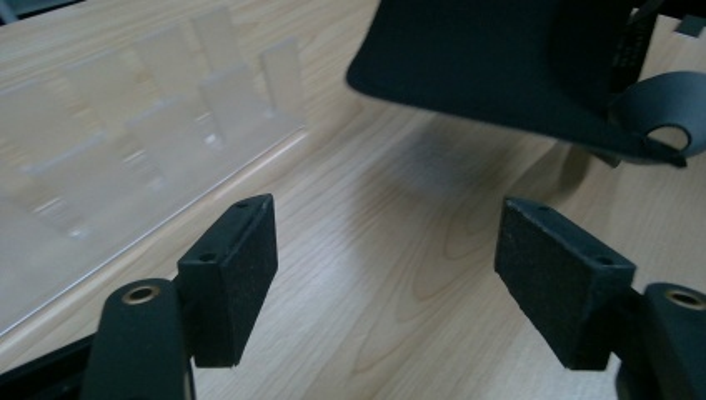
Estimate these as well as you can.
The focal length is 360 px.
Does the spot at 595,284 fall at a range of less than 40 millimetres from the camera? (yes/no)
no

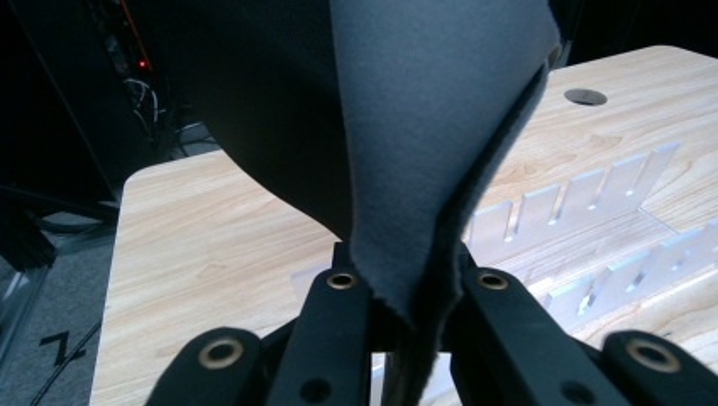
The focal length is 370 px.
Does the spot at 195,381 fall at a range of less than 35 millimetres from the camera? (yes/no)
no

